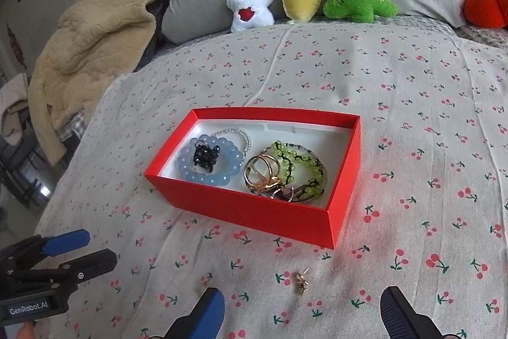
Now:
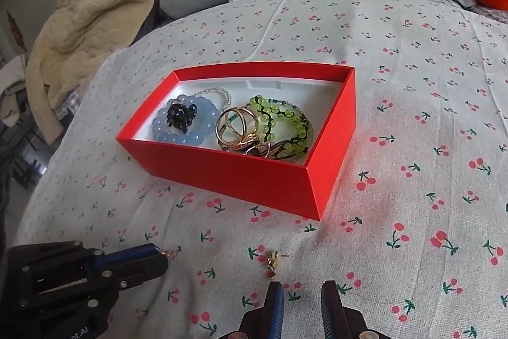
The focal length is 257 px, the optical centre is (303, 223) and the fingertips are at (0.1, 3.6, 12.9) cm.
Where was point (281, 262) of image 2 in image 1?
[304, 285]
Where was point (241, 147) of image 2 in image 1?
[267, 190]
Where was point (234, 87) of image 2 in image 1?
[252, 129]
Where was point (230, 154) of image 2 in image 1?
[259, 197]
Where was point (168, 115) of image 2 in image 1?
[195, 156]
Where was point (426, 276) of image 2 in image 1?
[423, 291]
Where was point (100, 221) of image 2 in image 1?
[127, 249]
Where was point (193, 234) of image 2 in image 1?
[223, 263]
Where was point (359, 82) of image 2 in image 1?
[361, 121]
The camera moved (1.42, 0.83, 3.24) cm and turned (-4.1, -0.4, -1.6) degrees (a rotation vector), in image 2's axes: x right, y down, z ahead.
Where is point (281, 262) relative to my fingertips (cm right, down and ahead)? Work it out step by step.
In image 1: (304, 285)
Lens distortion: small
Corrected for the turn = (304, 285) rotated by (4.1, 0.4, 1.6) degrees = (304, 266)
Disparity in x = 304 − 281 = 23 px
Pixels from centre = 304 − 303 = 1 px
Depth = (focal length × move right − pixels from centre × move ahead) / disparity = (257 × 1.42 − 1 × 3.24) / 23 = (364.94 − 3.24) / 23 = 361.7 / 23 = 15.7 cm
Right of the camera = (x − centre x) × depth / focal length = (281 − 303) × 15.7 / 257 = -1.3 cm
Down from the camera = (y − centre y) × depth / focal length = (262 − 223) × 15.7 / 257 = 2.4 cm
Offset = (right, down, depth) − fingertips = (-1.3, 2.4, 15.7) − (0.1, 3.6, 12.9) = (-1.4, -1.2, 2.8) cm
Between the fingers? no
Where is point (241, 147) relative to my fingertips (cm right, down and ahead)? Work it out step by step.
In image 1: (267, 190)
Lens distortion: too large to triangulate
Depth ≈ 14.8 cm
Right of the camera ≈ -3.8 cm
Down from the camera ≈ -4.6 cm
Offset = (right, down, depth) − fingertips = (-3.8, -4.6, 14.8) − (0.1, 3.6, 12.9) = (-3.9, -8.2, 1.9) cm
Between the fingers? no
